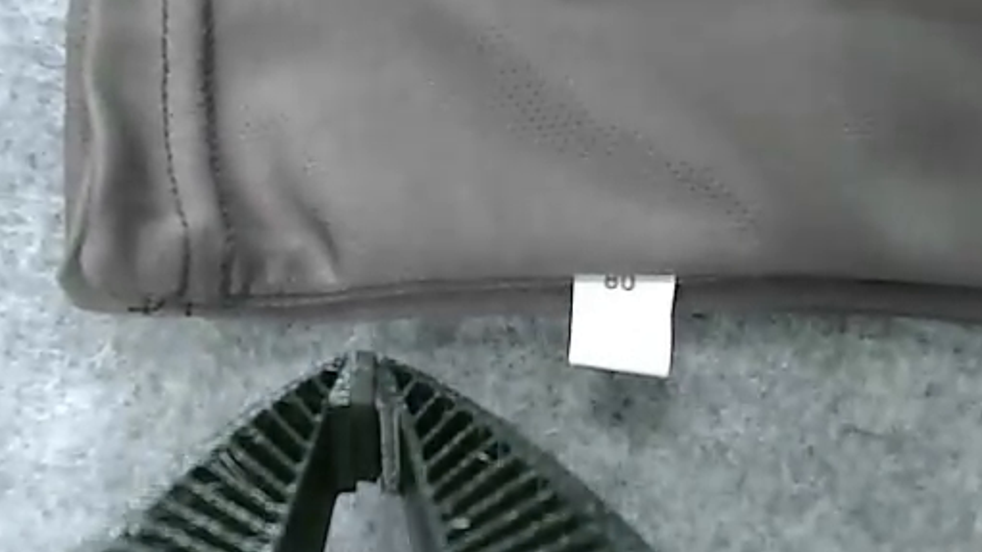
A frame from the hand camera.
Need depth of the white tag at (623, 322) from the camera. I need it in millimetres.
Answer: 126 millimetres
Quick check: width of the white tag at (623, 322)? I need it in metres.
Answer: 0.014 metres
